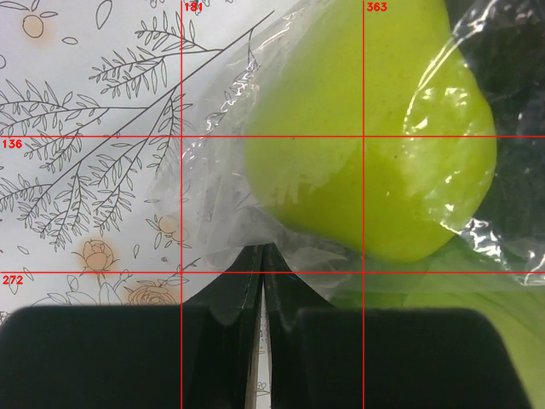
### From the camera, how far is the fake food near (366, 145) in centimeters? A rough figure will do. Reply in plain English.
The fake food near (366, 145) sits about 9 cm away.

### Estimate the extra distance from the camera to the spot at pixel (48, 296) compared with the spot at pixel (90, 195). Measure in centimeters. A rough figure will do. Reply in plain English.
Around 3 cm deeper.

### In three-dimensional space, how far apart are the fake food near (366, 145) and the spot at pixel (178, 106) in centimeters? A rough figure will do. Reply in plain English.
~9 cm

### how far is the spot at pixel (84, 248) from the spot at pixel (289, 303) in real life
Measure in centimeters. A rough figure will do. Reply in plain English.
Roughly 14 cm in a straight line.

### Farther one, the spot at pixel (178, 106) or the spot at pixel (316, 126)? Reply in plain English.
That's the spot at pixel (178, 106).

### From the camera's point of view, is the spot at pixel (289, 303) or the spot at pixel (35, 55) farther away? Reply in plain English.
The spot at pixel (35, 55) sits farther back.

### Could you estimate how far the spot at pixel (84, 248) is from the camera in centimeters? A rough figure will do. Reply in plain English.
17 cm.

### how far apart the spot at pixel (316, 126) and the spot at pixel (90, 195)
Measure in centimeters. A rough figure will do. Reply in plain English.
Estimated: 12 cm.

